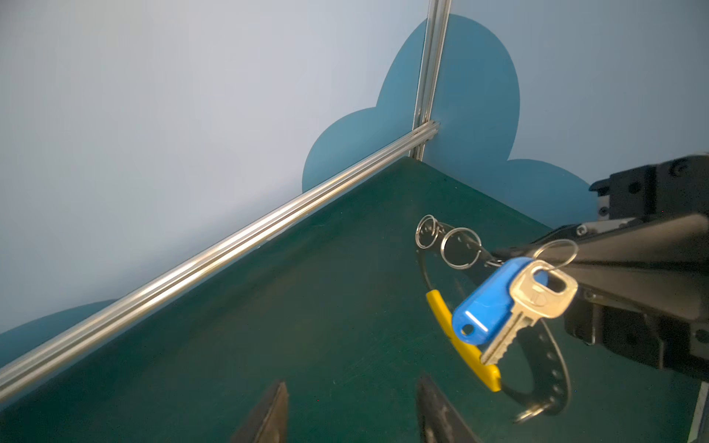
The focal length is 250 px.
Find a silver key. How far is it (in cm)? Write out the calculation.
Position in the image: (540, 302)
Opposite edges: (493, 364), (556, 269)
Apparent span = √((556 - 493)² + (364 - 269)²) = 114 px
Real span ≈ 5.0 cm
Depth = focal length · real span / apparent span = 250 · 5.0 / 114 = 11.0 cm
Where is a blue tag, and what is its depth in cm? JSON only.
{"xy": [481, 314], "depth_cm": 11.8}
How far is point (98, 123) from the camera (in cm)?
30.4
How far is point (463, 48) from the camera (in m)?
0.563
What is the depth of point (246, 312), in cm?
48.7
